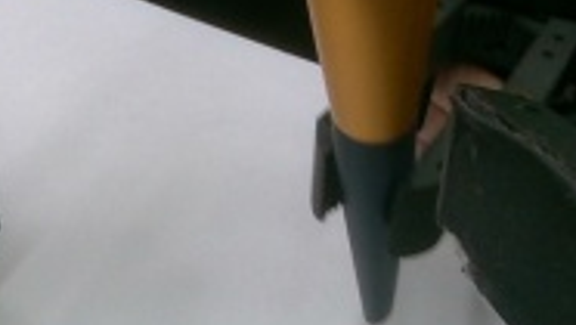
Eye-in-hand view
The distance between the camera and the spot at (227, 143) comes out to 43 cm.
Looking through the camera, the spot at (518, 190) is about 9 cm away.
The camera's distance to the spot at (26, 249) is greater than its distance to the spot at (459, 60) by 10 cm.
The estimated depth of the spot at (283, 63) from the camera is 52 cm.
